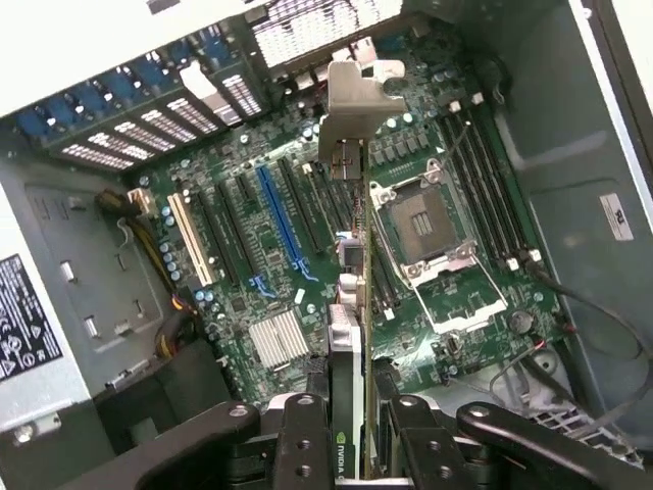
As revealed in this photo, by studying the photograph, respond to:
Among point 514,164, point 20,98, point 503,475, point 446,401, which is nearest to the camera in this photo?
point 503,475

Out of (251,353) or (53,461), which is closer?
(53,461)

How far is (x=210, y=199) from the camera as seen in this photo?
0.37 m

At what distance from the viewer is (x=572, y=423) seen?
0.34 meters

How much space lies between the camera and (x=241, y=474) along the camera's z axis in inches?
3.69

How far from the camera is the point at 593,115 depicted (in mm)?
233

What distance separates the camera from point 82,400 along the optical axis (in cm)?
23.0

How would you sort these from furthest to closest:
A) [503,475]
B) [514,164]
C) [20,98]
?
[514,164] → [20,98] → [503,475]

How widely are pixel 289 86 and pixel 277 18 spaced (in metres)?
0.09

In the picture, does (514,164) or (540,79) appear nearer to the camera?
(540,79)

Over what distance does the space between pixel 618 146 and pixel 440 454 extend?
0.23 meters

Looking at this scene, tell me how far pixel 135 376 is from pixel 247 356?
0.12 metres

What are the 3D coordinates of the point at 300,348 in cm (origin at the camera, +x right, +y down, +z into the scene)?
(-2.3, 9.0, 36.6)

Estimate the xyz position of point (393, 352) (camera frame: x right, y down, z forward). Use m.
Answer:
(0.062, 0.094, 0.369)

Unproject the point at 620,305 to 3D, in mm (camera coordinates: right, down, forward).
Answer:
(206, 39, 277)

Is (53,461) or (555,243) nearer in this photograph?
(53,461)

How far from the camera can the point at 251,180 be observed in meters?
0.36

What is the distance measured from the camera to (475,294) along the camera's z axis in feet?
1.19

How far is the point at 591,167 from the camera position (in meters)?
0.26

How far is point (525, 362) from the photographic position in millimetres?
378

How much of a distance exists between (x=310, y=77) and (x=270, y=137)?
6.2cm

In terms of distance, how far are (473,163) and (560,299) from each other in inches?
5.75

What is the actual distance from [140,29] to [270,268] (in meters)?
0.21
